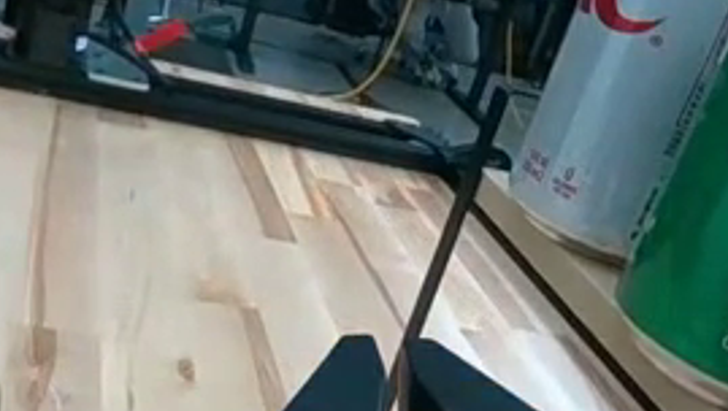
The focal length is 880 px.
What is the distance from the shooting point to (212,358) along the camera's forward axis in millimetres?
398

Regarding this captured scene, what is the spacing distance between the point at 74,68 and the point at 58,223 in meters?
0.288

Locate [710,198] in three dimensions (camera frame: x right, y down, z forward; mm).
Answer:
(83, -2, 216)

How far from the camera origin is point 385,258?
21.91 inches

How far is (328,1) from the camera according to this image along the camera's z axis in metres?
4.330

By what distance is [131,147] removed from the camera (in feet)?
1.945

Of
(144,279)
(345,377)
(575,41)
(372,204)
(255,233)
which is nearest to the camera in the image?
(345,377)

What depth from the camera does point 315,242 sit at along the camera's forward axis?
546 millimetres

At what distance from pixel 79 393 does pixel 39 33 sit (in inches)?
17.53

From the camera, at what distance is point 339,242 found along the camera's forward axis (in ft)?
1.826

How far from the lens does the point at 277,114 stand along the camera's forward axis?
76.1 cm

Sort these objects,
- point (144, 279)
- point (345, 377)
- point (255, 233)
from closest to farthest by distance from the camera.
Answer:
point (345, 377)
point (144, 279)
point (255, 233)

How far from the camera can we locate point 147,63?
0.736 metres

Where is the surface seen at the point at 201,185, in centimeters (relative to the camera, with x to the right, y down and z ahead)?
(-10.6, -1.3, 57.0)

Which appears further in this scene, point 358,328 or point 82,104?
point 82,104

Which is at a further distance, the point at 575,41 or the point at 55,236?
the point at 55,236

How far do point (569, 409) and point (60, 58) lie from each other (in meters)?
0.498

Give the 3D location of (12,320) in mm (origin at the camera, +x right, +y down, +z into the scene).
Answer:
(-154, 50, 376)

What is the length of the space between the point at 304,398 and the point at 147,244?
40.4 centimetres

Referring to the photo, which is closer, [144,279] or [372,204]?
[144,279]

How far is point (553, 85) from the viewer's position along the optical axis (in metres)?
0.294

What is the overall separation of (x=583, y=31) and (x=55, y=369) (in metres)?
0.242

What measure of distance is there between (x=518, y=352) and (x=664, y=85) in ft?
0.852
